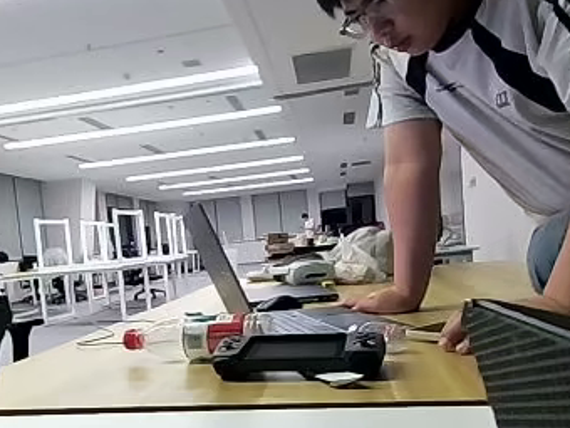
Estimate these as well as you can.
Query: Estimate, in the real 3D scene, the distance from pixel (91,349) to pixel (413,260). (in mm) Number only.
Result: 614
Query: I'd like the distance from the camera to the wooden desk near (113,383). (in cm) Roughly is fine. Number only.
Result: 60
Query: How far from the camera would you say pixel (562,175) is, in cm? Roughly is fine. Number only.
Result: 91
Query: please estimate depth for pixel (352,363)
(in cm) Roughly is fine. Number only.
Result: 55
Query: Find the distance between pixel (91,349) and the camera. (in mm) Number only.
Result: 818
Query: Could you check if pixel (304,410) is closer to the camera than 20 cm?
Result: Nope
